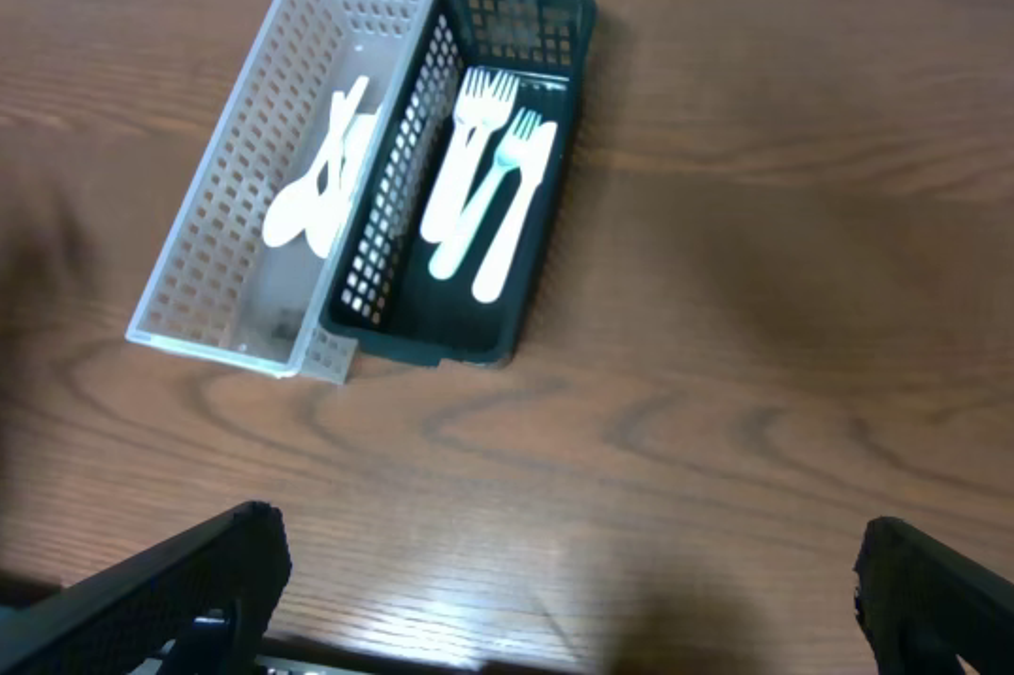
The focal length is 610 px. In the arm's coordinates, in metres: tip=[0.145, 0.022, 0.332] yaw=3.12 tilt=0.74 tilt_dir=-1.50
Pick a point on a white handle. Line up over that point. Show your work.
White handle: at (449, 253)
Spot straight below the gripper: (610, 535)
Gap right in the picture ≈ -0.125 m
Gap up in the picture ≈ 0.210 m
Picture right, in the arm's axes = (cos(yaw), sin(yaw)) = (cos(3.12), sin(3.12)) = (-1.000, 0.022)
Picture up, in the arm's axes = (-sin(yaw), cos(yaw)) = (-0.022, -1.000)
Move = gap right * picture right + gap up * picture up = -0.125 * (-1.000, 0.022) + 0.210 * (-0.022, -1.000) = (0.120, -0.213) m
Target = tip + move = (0.145, 0.022) + (0.120, -0.213) = (0.265, -0.191) m
Length of the move = sqrt(0.120^2 + (-0.213)^2) = 0.244 m
Lined up before moving (within 0.02 m)? 0.244 >= 0.02, so no
